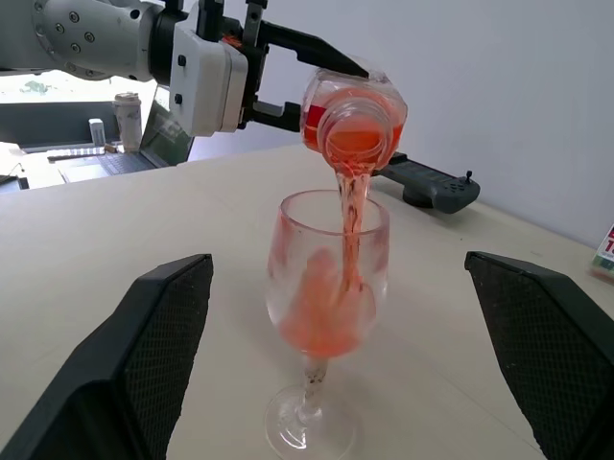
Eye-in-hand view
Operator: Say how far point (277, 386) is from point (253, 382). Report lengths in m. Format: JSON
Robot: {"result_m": 0.020}
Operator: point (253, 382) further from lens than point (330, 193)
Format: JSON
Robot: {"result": true}
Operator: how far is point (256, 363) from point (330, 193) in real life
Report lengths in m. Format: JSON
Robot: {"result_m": 0.184}
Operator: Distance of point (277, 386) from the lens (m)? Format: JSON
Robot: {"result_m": 0.306}
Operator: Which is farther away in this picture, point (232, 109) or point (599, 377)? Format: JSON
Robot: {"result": "point (232, 109)"}
